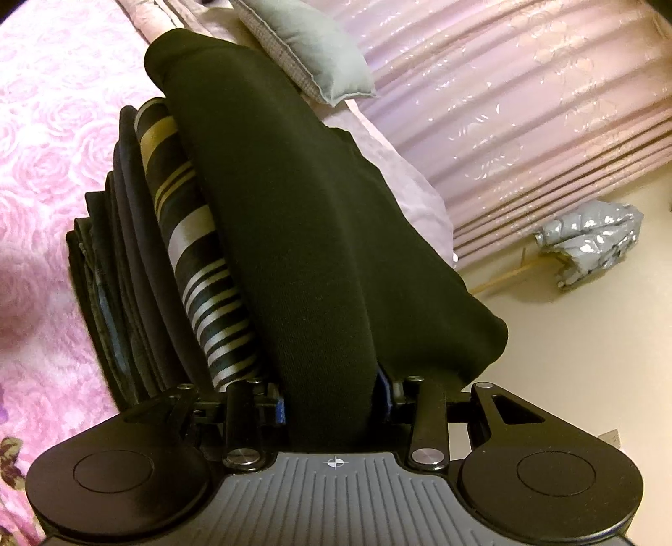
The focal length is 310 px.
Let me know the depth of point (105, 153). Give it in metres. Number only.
0.382
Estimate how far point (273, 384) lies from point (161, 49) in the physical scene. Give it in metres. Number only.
0.179
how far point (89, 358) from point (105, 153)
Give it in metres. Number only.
0.330
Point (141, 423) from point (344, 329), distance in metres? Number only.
0.068
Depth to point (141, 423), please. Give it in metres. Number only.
0.064
